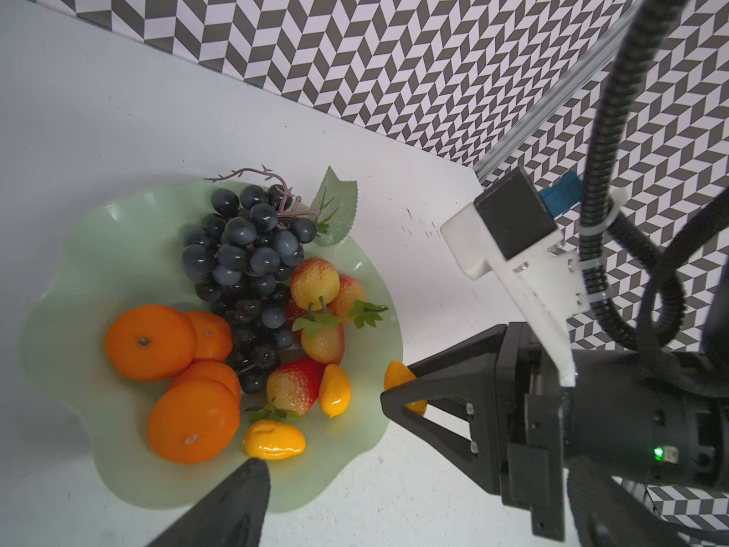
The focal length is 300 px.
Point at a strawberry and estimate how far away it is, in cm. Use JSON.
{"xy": [294, 382], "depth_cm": 23.1}
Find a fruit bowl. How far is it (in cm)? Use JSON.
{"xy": [121, 270], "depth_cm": 18.9}
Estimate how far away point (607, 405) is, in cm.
13.1
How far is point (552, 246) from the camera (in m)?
0.137
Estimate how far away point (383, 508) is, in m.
0.274
